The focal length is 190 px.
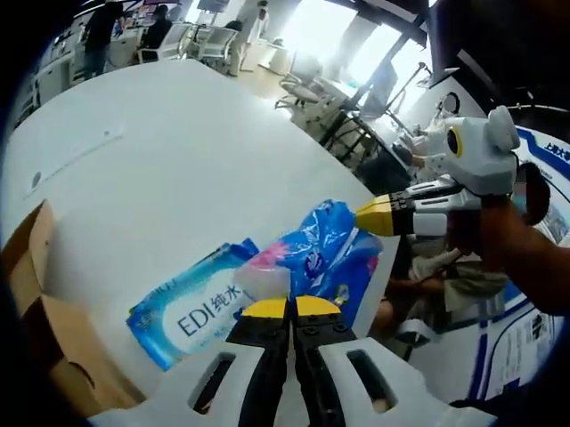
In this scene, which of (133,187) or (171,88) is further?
(171,88)

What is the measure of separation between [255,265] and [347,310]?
0.079 meters

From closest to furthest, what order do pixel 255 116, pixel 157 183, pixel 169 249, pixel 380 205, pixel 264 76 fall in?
pixel 380 205 → pixel 169 249 → pixel 157 183 → pixel 255 116 → pixel 264 76

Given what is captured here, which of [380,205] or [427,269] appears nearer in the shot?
[380,205]

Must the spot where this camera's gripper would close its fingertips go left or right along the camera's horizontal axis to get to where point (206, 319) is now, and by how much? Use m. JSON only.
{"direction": "left", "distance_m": 0.077}

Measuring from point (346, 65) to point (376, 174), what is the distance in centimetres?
339.2

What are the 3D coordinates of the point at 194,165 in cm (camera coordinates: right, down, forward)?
(-16.4, -7.8, 27.9)

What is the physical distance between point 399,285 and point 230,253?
0.691 meters

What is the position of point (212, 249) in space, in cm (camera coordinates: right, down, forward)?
(-10.1, 4.7, 22.0)

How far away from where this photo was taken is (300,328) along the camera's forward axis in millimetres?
72

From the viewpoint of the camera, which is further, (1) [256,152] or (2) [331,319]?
(1) [256,152]

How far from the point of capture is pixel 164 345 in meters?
0.104

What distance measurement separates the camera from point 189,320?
0.431 feet

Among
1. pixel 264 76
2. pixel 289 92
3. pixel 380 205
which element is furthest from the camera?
pixel 264 76

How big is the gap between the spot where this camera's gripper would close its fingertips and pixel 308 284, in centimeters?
1.7

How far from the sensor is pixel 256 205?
0.292 meters

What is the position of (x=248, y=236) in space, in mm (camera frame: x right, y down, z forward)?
(-60, 33, 255)

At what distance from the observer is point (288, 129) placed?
0.486m

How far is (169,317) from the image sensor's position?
4.85 inches

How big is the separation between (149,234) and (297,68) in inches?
102.69

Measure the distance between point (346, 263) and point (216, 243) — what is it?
16.7 centimetres

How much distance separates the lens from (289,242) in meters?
0.129

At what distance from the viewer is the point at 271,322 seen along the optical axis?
3.04 inches

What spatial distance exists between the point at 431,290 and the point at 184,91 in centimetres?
105.6

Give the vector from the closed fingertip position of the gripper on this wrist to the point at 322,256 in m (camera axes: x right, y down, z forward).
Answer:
(0.024, -0.019, 0.004)

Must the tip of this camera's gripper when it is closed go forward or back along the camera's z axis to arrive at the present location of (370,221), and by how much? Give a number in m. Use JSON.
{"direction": "forward", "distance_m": 0.035}

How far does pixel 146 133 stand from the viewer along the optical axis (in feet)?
0.864
